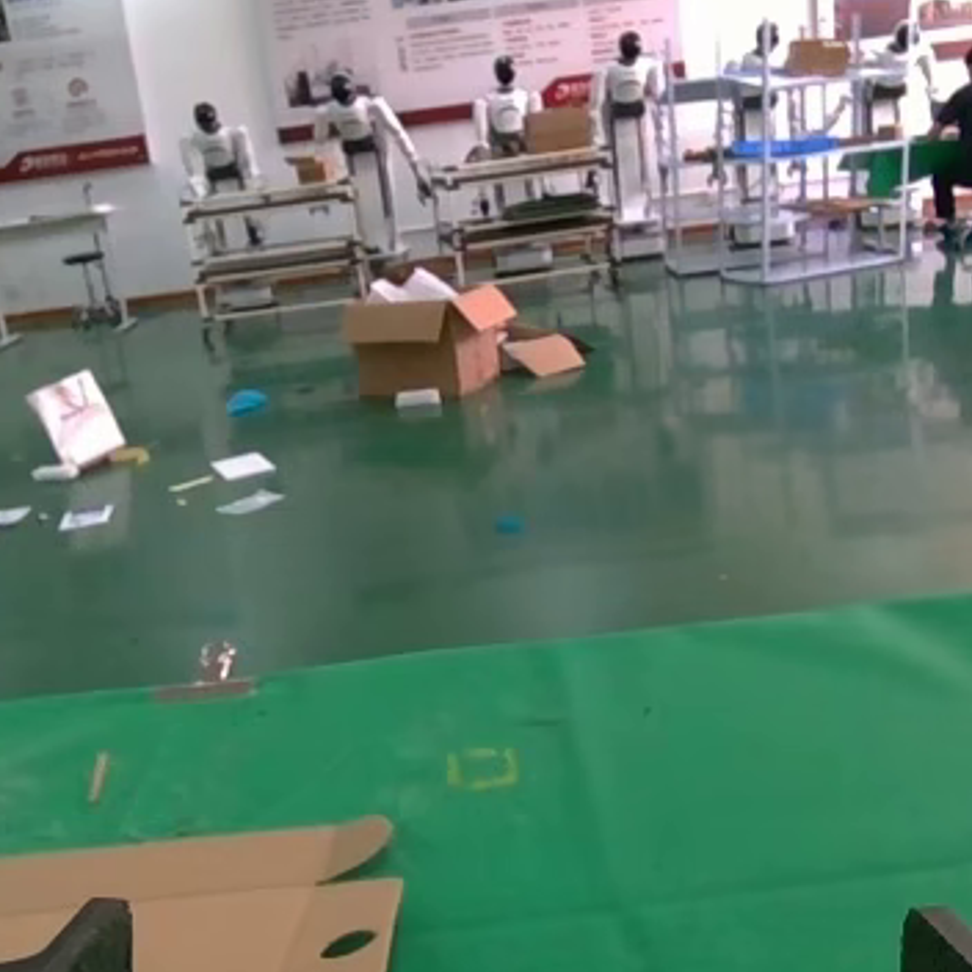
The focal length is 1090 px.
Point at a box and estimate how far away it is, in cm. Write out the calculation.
Location: (421, 343)
Edges: (357, 356), (499, 337)
Span in pixels = sqrt((499 - 357)**2 + (356 - 337)**2) = 143 px
Real span ~ 57.0 cm
Depth = focal length * real span / span in pixels = 1090 * 57.0 / 143 = 434.5 cm
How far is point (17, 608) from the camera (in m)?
2.790
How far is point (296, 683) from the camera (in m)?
0.745
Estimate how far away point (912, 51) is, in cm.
490.6
